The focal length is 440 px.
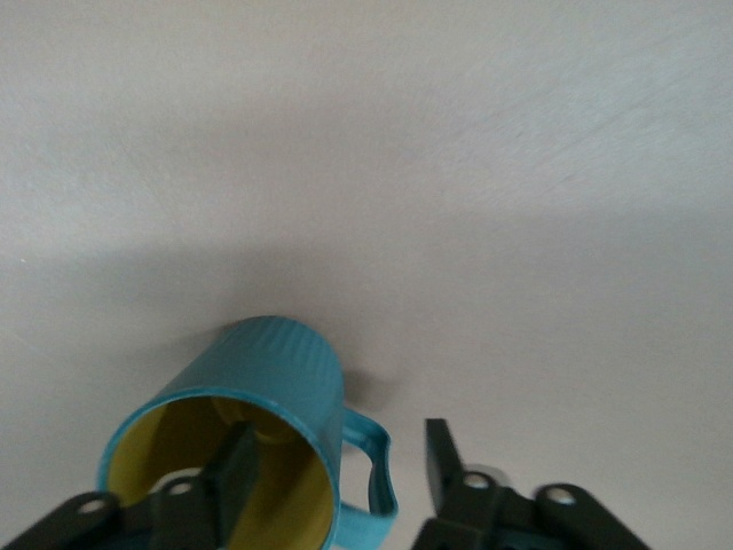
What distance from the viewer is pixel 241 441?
0.141 meters

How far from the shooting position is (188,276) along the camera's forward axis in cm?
23.4

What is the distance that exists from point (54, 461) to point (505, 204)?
294 millimetres

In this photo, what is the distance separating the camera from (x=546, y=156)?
223mm

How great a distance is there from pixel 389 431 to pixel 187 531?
0.171 meters

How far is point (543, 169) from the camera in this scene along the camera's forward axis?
223 millimetres

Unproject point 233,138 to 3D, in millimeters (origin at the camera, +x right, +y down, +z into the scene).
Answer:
(-68, -69, 220)

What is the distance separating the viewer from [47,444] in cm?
25.5

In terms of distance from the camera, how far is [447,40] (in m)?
0.214

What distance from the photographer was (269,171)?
223mm

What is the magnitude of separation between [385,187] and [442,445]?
131 mm

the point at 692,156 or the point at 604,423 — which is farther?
the point at 604,423

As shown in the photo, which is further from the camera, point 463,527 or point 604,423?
point 604,423

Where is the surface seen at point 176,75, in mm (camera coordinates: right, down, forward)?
(-94, -99, 215)

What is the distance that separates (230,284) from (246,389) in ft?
0.296

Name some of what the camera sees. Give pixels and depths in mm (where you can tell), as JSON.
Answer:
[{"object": "teal cup", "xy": [269, 367], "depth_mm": 177}, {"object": "handle", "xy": [372, 476]}]

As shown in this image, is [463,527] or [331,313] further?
[331,313]

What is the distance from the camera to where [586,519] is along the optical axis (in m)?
0.095
